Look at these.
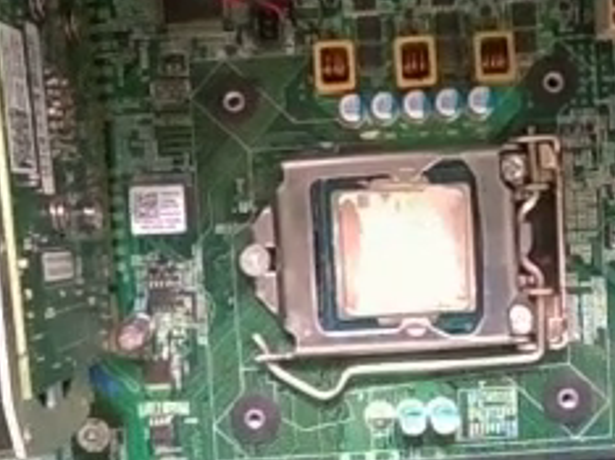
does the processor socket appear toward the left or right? right
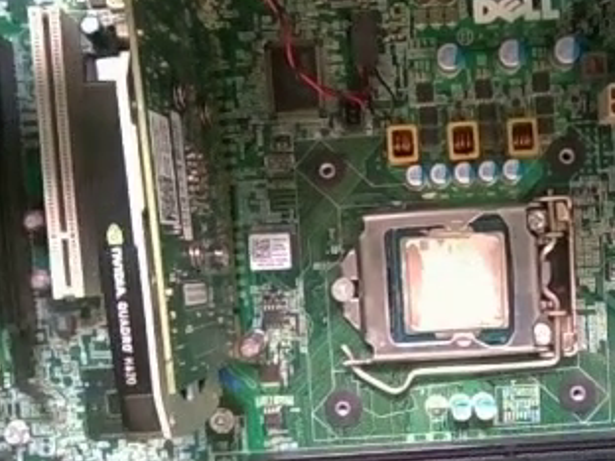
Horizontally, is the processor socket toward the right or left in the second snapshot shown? right
